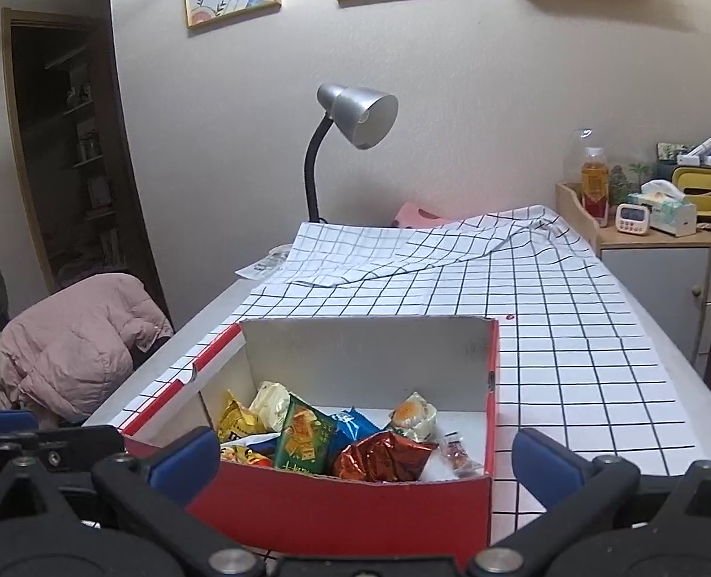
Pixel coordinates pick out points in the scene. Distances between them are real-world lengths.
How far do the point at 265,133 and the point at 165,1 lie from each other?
0.57m

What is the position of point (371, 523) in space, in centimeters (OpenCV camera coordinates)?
(0.9, 14.6, 25.4)

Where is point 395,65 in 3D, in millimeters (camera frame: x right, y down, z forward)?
(100, -592, 1088)

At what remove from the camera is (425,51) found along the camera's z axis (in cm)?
106.1

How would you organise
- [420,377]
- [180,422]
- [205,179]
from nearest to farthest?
[180,422] < [420,377] < [205,179]

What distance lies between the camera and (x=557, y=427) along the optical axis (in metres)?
0.40

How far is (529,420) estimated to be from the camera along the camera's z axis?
41.7cm

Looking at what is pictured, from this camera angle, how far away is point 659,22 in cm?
87.8

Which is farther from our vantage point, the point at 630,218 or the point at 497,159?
the point at 497,159

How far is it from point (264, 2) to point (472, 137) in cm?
69.2

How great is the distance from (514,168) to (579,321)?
651 mm

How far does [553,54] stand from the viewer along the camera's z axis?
99.1cm

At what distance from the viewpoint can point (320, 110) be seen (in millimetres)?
1168

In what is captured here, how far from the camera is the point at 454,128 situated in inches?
44.07

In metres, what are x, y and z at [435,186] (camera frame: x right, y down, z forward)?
(0.214, -0.277, 1.185)

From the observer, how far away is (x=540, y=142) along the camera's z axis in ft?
3.55

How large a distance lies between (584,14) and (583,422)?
1094 millimetres

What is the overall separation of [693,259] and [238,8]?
1319mm

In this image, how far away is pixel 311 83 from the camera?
1.14 m

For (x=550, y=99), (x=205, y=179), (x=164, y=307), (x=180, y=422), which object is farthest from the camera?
(x=164, y=307)

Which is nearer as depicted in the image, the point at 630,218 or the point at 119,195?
the point at 630,218

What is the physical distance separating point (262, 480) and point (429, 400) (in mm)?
235

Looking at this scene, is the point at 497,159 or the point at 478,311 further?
the point at 497,159
